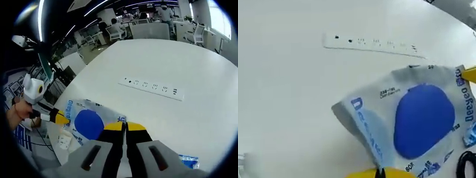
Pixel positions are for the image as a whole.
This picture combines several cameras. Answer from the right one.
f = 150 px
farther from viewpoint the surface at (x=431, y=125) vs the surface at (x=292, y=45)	The surface at (x=292, y=45)
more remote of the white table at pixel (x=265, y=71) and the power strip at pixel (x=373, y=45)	The power strip
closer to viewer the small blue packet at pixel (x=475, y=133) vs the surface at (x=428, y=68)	The surface at (x=428, y=68)
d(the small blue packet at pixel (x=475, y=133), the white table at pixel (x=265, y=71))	52 cm
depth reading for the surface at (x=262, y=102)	21 cm
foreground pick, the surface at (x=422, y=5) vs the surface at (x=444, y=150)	The surface at (x=444, y=150)
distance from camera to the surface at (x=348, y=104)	11 cm
